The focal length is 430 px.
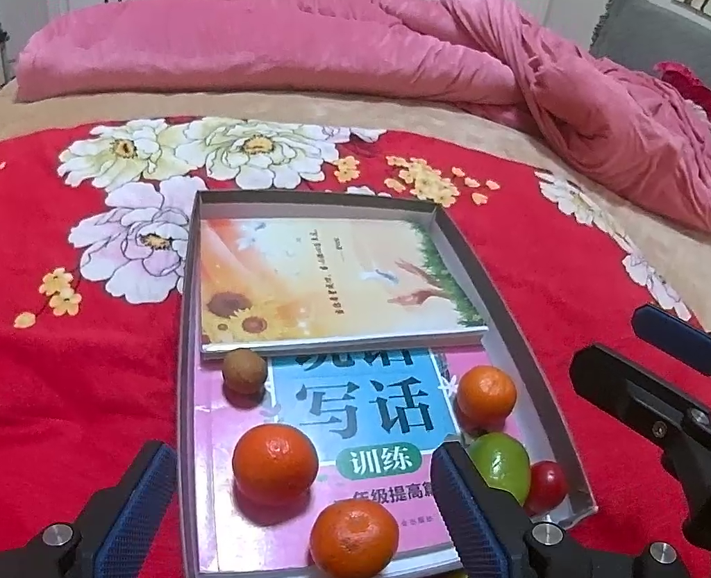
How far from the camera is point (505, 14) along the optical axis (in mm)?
744

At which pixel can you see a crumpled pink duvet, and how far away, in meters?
[386, 47], 0.666 meters

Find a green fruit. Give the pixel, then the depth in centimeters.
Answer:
[500,462], 20.4 centimeters

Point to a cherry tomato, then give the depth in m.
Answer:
(547,483), 0.208 m

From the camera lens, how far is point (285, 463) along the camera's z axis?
18.1 cm

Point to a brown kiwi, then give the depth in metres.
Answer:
[245,372], 0.228 metres

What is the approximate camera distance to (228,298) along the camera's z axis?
0.918ft

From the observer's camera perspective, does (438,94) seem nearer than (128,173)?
No

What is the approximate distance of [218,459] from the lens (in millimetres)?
206

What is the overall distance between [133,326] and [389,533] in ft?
0.652

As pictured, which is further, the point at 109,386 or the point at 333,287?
the point at 333,287

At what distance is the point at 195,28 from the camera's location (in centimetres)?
59.7

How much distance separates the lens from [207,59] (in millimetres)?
576

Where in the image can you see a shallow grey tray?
(316,198)

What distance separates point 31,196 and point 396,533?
0.413 m

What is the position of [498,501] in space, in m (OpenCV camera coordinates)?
(0.034, 0.047, 0.085)

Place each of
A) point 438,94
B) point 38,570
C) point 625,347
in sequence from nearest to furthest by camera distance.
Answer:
point 38,570 → point 625,347 → point 438,94

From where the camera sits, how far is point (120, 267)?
0.283 meters

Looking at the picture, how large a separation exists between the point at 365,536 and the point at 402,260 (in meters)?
0.234

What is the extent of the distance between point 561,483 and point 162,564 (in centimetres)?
21.9

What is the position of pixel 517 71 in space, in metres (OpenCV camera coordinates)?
(0.318, -0.420, 0.708)

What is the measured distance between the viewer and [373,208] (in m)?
0.388
